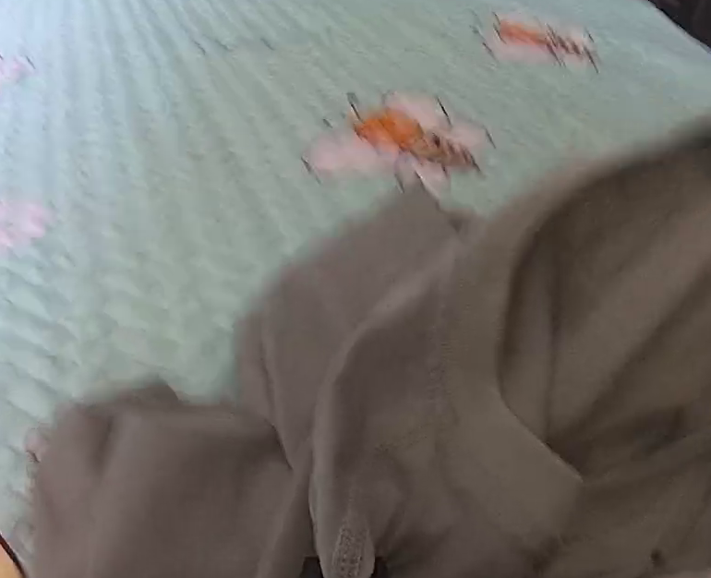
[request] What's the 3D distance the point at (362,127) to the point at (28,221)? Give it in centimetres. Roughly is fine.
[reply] 21cm
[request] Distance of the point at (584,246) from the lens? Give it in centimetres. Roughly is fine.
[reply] 19cm
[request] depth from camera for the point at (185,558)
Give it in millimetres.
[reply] 163mm
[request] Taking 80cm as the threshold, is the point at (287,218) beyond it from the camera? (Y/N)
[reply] N
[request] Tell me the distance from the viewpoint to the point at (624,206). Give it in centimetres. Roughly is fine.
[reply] 19cm
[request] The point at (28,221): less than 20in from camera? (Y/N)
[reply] Y
